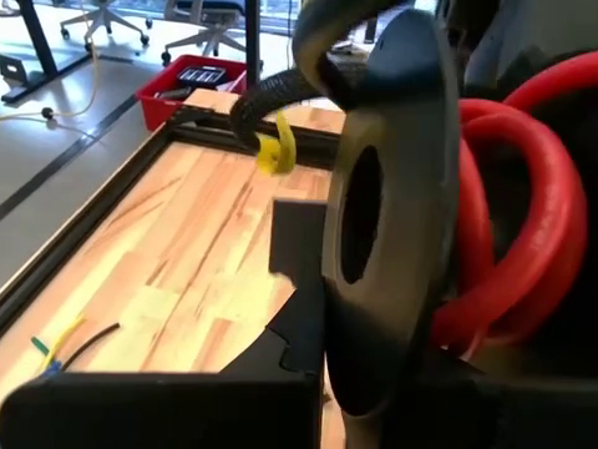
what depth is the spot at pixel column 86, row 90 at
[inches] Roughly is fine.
Depth: 97 inches.
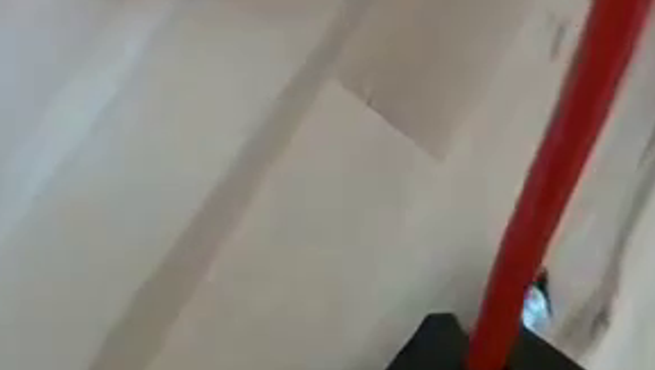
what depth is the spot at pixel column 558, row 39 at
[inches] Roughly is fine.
Depth: 10 inches.
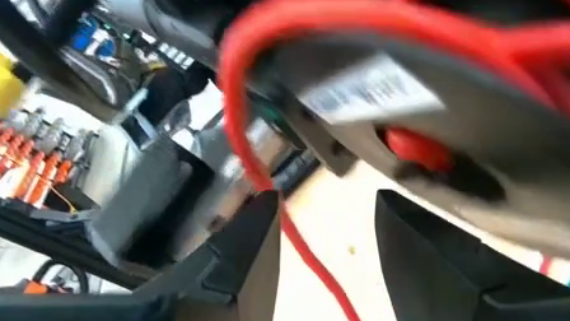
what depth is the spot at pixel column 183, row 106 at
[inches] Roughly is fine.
Depth: 94 inches.
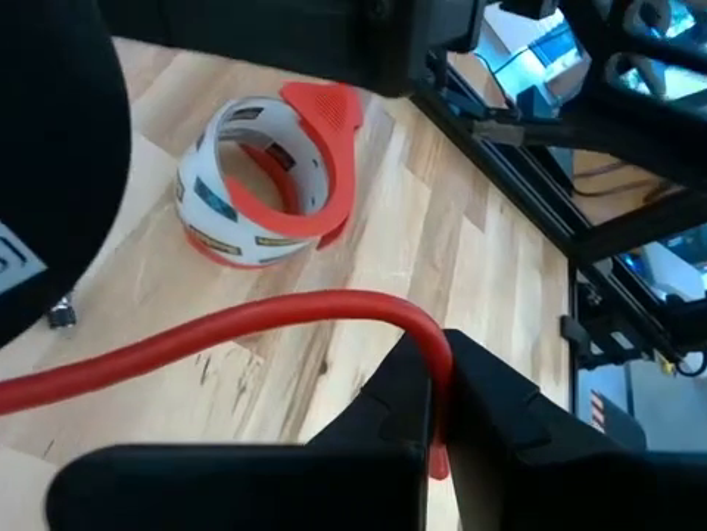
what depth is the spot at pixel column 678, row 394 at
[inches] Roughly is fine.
Depth: 108 inches.
